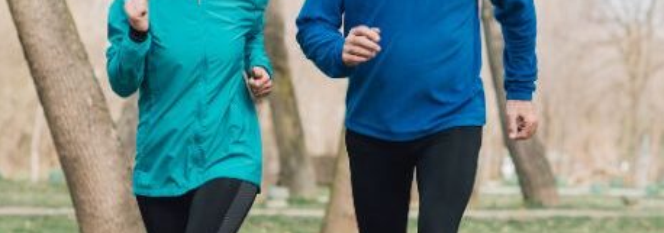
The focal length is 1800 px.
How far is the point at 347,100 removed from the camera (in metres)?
6.29

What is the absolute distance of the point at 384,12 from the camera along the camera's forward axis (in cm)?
609

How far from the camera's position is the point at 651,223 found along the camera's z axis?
23.0 meters

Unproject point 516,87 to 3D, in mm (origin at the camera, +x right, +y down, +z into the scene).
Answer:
(647, -102, 6361)

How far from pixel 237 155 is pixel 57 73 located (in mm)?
5129

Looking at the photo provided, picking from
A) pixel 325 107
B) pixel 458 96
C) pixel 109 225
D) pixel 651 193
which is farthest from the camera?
pixel 325 107

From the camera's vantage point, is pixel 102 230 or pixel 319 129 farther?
pixel 319 129

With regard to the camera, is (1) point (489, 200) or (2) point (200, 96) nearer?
(2) point (200, 96)

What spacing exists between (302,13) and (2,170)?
2267 inches

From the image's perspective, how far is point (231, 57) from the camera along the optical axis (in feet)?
20.3

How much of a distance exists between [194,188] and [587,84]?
64347 millimetres

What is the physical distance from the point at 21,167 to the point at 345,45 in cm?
6490

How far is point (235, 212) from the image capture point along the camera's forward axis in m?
6.21

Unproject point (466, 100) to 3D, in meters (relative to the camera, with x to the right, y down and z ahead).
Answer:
(0.45, -0.05, 6.11)

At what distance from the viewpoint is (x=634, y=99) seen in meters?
53.0

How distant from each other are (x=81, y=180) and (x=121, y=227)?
15.0 inches

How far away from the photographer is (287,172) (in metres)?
29.4

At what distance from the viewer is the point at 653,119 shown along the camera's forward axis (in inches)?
2718

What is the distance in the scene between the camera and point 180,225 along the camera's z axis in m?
6.29

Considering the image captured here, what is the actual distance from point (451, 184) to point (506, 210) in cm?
1941

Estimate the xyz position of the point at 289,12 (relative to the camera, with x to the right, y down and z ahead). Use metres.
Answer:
(-1.25, -3.05, 52.56)

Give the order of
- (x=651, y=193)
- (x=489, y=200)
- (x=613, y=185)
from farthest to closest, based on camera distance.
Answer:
(x=613, y=185)
(x=651, y=193)
(x=489, y=200)

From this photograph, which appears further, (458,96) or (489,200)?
(489,200)
